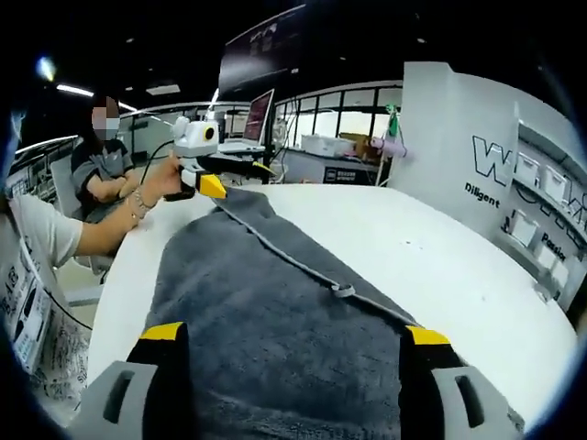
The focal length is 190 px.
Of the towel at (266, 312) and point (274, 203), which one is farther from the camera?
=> Point (274, 203).
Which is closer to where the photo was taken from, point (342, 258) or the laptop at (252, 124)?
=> Point (342, 258).
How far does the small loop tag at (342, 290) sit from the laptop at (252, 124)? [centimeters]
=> About 80.2 cm.
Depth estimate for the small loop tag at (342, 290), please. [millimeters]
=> About 219 mm.
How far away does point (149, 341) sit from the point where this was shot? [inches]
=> About 2.6 in.
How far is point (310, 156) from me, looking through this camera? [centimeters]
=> About 217.3 cm.
